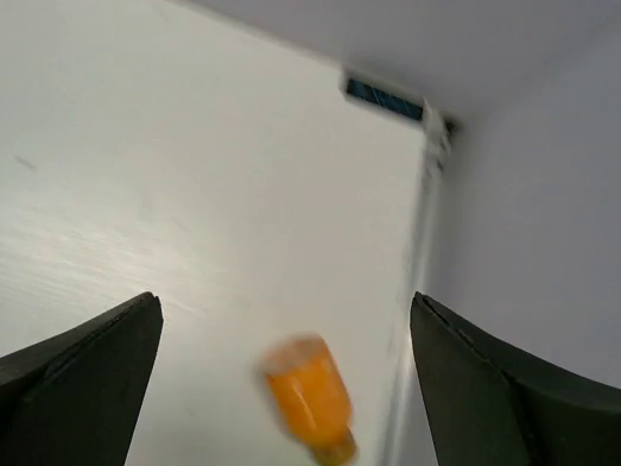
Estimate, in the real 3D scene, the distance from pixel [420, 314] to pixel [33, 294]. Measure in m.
Roughly 0.379 m.
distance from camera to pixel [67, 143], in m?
Roughly 0.432 m.
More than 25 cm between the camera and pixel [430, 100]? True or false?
True.
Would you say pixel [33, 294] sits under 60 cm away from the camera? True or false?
True.
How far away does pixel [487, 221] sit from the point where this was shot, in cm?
Roughly 49.2 cm.
